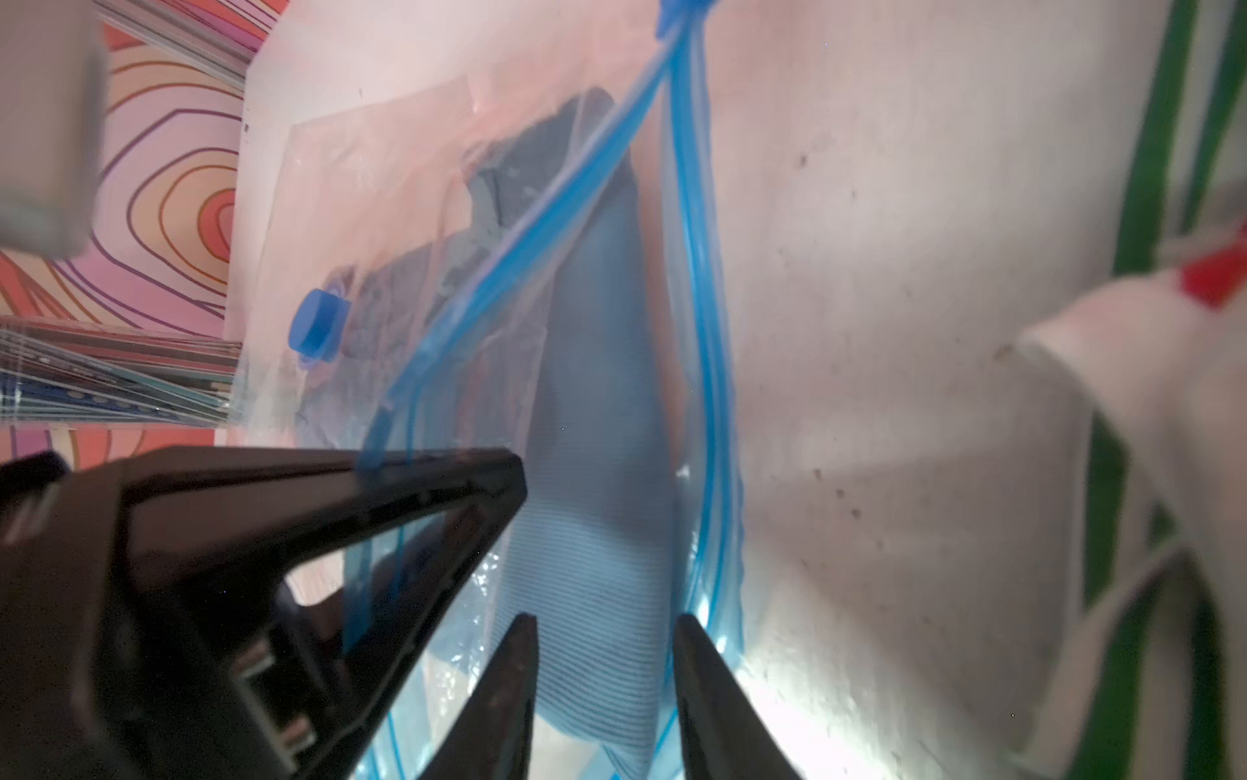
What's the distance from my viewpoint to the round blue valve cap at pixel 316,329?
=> ~23.4 cm.
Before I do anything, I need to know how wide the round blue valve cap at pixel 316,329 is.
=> ~2.9 cm.
